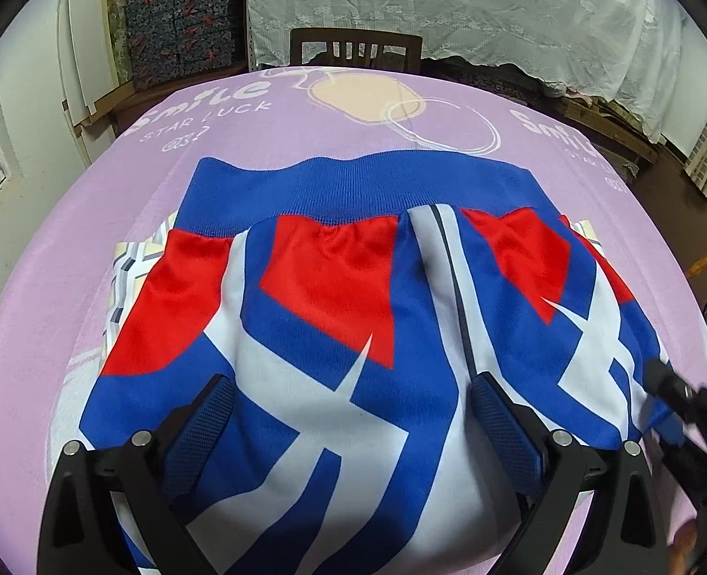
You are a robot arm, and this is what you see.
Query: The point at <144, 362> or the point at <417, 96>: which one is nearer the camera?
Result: The point at <144, 362>
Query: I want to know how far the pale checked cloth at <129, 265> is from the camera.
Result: 14.3 centimeters
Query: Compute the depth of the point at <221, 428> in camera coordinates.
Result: 8.8 centimeters
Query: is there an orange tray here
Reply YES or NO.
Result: NO
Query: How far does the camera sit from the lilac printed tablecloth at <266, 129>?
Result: 28.2 centimeters
